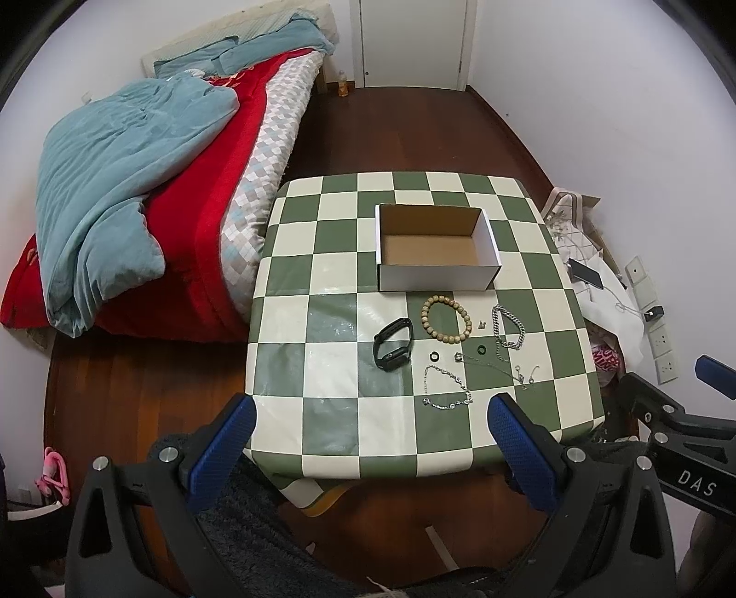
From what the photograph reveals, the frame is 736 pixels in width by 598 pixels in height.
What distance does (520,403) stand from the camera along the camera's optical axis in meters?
0.345

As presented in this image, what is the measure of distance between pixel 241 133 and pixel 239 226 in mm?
363

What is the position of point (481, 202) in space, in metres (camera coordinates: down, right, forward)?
(-0.224, 0.227, 0.512)

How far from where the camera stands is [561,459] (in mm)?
61

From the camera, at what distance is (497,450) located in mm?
319

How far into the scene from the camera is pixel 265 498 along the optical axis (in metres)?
0.312

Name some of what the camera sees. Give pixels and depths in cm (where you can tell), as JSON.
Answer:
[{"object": "wooden bead bracelet", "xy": [446, 318]}, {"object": "empty open cardboard box", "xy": [435, 248], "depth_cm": 45.8}, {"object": "black wristband", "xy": [393, 344], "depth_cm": 39.0}, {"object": "thick silver chain", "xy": [508, 326]}, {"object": "white door", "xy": [411, 41]}, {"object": "tiny charm", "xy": [481, 325], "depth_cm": 39.3}]

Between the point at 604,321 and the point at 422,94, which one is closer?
the point at 604,321

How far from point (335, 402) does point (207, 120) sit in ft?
2.618

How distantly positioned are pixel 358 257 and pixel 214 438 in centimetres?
40.3

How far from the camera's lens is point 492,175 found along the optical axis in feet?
3.955

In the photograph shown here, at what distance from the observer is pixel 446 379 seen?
0.366 metres

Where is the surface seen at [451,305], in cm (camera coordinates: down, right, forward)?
(-1.0, 12.1, 41.2)

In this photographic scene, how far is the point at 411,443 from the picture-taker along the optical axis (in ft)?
1.086

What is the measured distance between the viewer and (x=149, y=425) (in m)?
0.709

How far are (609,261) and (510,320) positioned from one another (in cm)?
76.0

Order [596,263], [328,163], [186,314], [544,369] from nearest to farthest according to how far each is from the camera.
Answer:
[544,369]
[186,314]
[596,263]
[328,163]

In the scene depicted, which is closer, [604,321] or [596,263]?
[604,321]
